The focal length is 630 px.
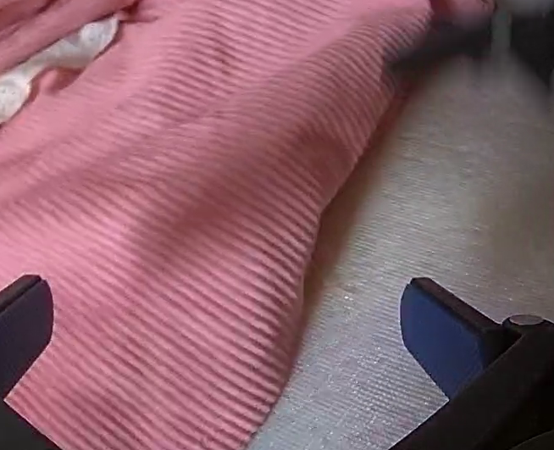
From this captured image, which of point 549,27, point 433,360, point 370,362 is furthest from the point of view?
point 370,362

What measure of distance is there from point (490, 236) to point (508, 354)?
0.112 m

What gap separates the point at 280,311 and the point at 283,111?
0.228 feet

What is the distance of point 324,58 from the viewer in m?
0.228

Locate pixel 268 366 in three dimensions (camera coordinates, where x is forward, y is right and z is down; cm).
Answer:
(17.7, -0.2, 4.0)

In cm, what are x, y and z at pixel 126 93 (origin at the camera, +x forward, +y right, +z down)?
(25.2, -6.2, -5.3)

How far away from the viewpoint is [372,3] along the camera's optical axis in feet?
0.831

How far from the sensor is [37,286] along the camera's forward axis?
126 millimetres

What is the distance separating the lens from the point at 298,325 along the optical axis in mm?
193

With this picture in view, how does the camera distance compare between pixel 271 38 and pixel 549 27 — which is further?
pixel 271 38

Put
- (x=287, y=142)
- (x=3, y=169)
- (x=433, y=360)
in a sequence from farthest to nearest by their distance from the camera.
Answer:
(x=3, y=169) > (x=287, y=142) > (x=433, y=360)

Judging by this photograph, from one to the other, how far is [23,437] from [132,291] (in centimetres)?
11.3

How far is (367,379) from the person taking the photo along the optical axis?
17.6cm

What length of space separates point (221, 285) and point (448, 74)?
13.8 centimetres

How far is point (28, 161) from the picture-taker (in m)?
0.242

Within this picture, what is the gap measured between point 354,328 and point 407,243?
35 mm

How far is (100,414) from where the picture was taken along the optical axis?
16.9cm

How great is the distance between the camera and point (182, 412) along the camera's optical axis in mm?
170

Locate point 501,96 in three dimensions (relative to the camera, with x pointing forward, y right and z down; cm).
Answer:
(23.6, 8.9, -4.8)

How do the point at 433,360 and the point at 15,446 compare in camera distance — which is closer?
the point at 15,446

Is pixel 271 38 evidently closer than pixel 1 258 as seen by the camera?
No

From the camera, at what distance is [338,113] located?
0.712ft

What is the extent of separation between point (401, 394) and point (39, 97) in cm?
19.9
